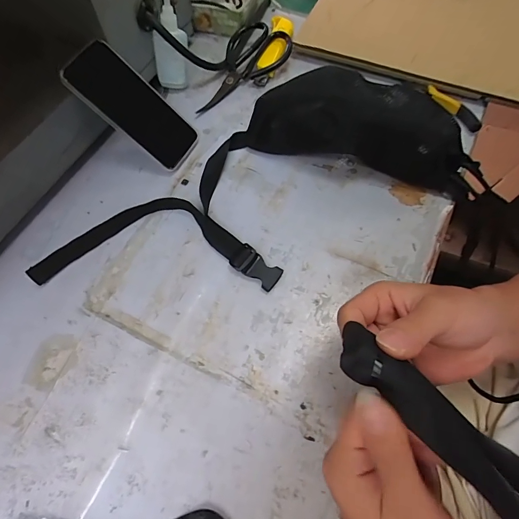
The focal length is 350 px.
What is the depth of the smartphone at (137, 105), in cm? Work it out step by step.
Edges: (75, 56), (186, 157)
Physical size parallel to the image plane ≈ 19.3 cm
Apparent size = sqrt((186 - 75)^2 + (157 - 56)^2) = 150 px
Distance from the camera = focal length * physical size / apparent size = 350 * 19.3 / 150 = 45.0 cm
